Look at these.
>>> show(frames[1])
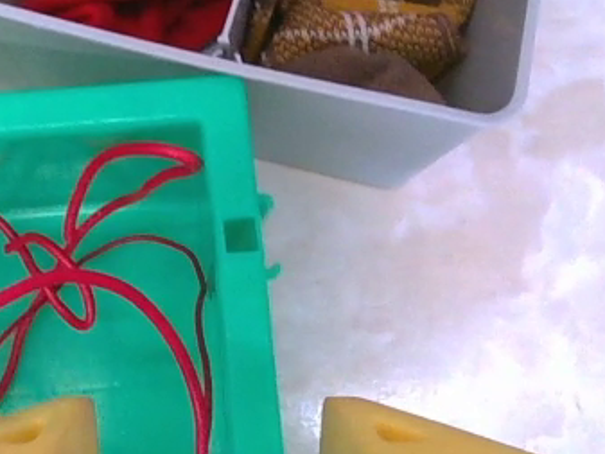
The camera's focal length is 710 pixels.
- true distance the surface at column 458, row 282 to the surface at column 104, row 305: 109 millimeters
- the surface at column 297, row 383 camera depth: 218 millimeters
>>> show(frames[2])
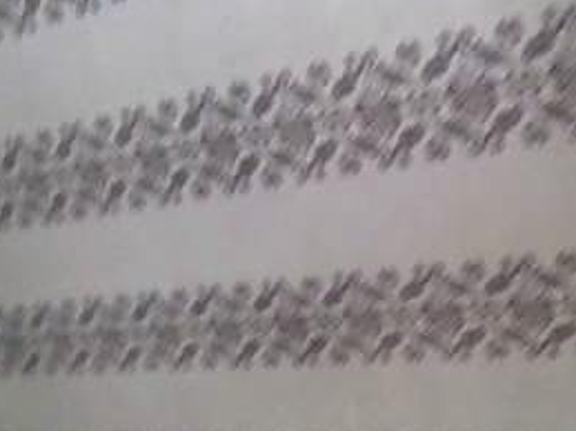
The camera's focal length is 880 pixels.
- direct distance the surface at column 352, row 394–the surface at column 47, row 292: 275 millimeters
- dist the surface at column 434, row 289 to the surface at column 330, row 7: 181 millimeters
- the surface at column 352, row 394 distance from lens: 614 millimeters
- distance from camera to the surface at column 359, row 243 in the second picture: 555 millimeters
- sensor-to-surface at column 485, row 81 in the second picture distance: 465 millimeters
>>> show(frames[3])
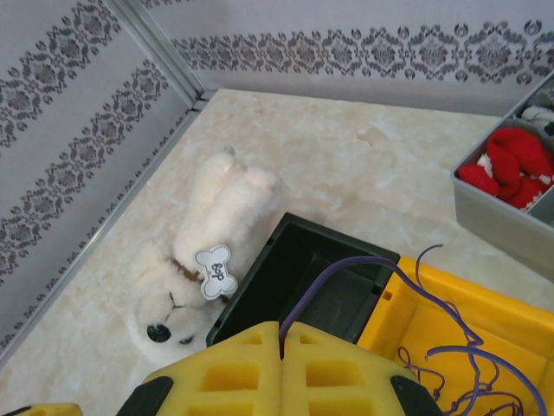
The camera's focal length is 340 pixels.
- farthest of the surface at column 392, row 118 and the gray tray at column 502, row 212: the surface at column 392, row 118
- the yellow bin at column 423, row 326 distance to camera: 299 millimeters
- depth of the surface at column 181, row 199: 550 millimeters
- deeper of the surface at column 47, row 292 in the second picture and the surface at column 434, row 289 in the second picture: the surface at column 47, row 292 in the second picture
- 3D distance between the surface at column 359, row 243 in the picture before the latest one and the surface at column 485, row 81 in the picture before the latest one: 141 millimeters
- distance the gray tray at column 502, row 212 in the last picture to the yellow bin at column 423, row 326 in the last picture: 116 millimeters
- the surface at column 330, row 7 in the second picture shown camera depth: 497 millimeters
